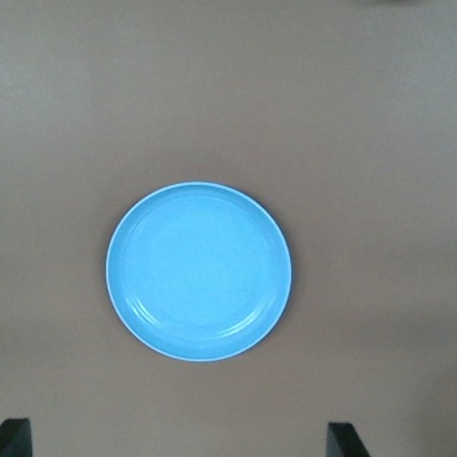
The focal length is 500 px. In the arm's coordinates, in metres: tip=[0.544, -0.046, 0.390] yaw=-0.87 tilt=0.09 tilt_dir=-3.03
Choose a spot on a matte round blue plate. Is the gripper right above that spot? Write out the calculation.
Matte round blue plate: pixel (198, 271)
Where the gripper would land: (221, 237)
Error right in the picture ≈ -0.026 m
Error up in the picture ≈ -0.037 m
Picture right, in the arm's axes = (cos(yaw), sin(yaw)) = (cos(-0.87), sin(-0.87)) = (0.645, -0.764)
Picture up, in the arm's axes = (-sin(yaw), cos(yaw)) = (0.764, 0.645)
Move = error right × picture right + error up × picture up = -0.026 × (0.645, -0.764) + (-0.037) × (0.764, 0.645) = (-0.045, -0.004) m
Goal = tip + move = (0.544, -0.046) + (-0.045, -0.004) = (0.499, -0.050) m
Length of the move = √((-0.045)² + (-0.004)²) = 0.045 m
Lined up (within 0.02 m)? 0.045 ≥ 0.02, so no
